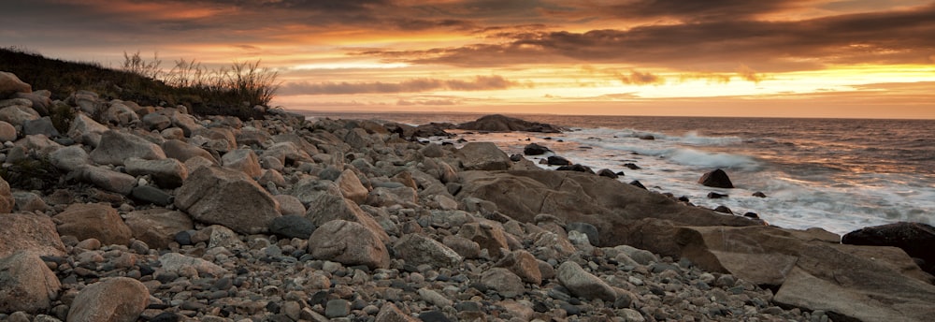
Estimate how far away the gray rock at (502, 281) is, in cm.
453.1
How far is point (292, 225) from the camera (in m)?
5.008
